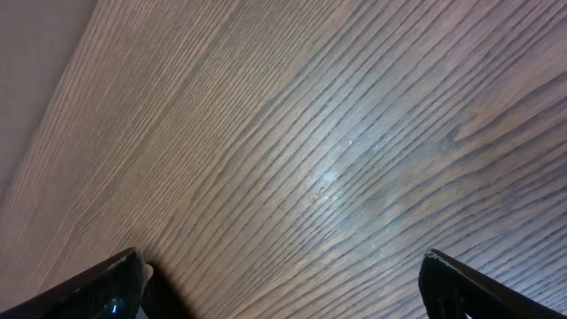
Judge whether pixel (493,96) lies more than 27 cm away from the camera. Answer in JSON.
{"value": false}

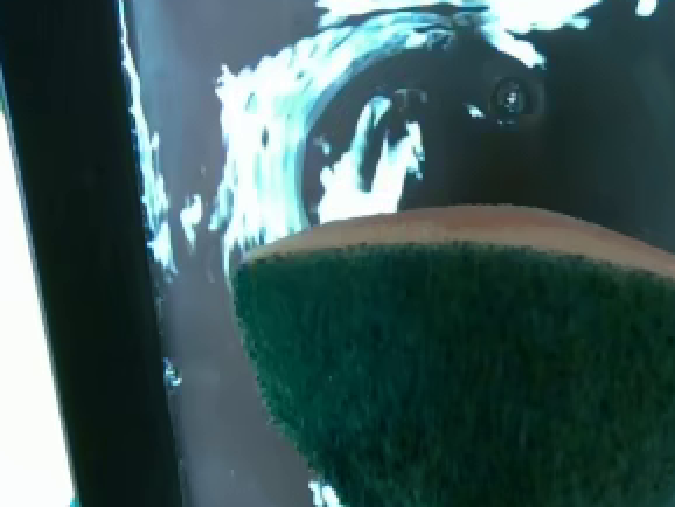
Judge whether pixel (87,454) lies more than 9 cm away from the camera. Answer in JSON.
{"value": true}

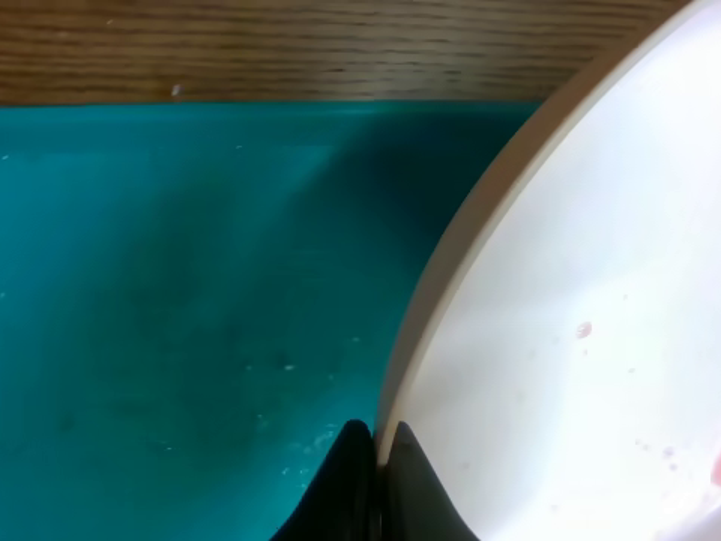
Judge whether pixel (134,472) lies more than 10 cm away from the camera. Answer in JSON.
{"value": true}

